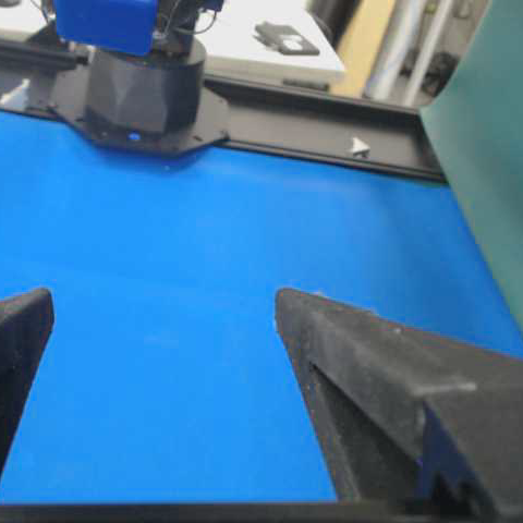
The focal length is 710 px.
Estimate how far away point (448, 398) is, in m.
0.086
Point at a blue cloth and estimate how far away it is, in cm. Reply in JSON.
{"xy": [165, 398], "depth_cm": 50.2}
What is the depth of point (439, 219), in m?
0.748
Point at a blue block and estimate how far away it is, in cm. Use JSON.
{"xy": [109, 24], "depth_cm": 29.5}
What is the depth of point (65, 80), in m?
0.812
